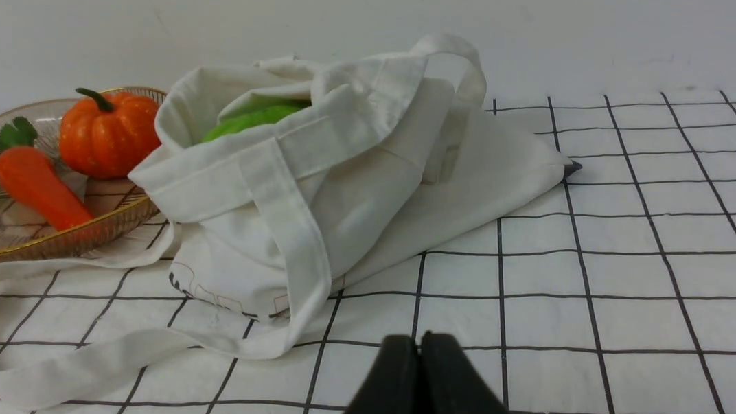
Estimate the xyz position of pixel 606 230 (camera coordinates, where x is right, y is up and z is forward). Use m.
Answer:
(0.153, -0.015, 0.393)

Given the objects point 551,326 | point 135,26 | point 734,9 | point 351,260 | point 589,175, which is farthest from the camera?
point 135,26

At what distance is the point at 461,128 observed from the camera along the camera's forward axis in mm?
456

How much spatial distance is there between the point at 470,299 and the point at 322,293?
87mm

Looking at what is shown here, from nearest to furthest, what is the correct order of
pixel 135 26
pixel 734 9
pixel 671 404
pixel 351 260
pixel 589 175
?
pixel 671 404
pixel 351 260
pixel 589 175
pixel 734 9
pixel 135 26

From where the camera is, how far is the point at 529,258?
1.243 feet

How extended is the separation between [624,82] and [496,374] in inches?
13.64

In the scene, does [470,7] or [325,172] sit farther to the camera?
[470,7]

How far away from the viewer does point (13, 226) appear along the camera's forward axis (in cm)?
48.8

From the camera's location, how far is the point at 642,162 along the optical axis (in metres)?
0.452

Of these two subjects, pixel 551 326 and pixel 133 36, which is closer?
pixel 551 326

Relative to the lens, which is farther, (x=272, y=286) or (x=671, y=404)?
(x=272, y=286)

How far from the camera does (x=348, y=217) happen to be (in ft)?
1.162

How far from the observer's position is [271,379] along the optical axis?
12.83 inches

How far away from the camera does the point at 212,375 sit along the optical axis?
13.15 inches

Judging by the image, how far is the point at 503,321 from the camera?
0.339m

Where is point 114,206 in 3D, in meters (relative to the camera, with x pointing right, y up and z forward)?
(-0.194, 0.000, 0.490)

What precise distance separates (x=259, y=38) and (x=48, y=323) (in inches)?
12.19

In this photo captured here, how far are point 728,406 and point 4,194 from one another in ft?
1.766

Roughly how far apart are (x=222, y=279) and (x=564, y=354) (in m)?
0.190

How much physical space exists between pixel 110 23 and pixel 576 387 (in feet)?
1.701

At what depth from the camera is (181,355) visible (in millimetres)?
348

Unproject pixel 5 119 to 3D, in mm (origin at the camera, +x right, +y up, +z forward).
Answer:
(-322, 77, 575)
